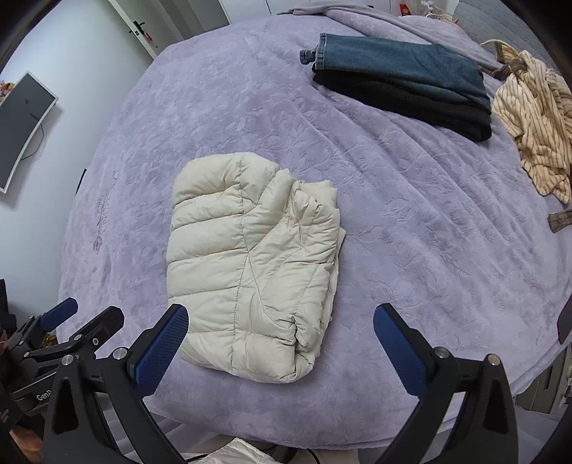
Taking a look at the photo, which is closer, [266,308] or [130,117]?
[266,308]

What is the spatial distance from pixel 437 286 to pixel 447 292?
0.020 m

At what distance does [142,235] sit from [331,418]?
0.484 meters

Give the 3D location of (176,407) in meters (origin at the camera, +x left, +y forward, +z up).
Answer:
(0.195, 0.287, -0.309)

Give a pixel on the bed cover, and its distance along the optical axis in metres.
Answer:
(411, 232), 0.277 metres

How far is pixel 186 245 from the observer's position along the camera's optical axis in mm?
285

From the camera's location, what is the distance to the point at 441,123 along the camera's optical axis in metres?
0.308

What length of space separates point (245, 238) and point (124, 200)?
0.408 meters

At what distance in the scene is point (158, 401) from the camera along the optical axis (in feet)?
0.968

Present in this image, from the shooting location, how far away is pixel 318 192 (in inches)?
11.66

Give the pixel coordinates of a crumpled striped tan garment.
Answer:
(533,118)

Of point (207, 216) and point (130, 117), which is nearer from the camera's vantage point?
point (207, 216)

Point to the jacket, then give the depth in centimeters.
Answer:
(250,264), 27.2 centimeters

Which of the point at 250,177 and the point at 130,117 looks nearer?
the point at 250,177

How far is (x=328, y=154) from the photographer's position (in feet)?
1.136

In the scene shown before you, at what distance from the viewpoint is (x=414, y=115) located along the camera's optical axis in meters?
0.331

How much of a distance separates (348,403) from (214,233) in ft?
0.991

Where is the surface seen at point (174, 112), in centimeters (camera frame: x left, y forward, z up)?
(31.8, 51.7, 39.3)

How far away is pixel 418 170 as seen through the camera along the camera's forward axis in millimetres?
298

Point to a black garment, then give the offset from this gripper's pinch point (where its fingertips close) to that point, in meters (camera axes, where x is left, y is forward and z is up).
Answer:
(417, 107), offset (-0.279, 0.187, 0.313)

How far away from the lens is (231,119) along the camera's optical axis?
43.3cm

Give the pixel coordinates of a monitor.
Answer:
[21, 125]
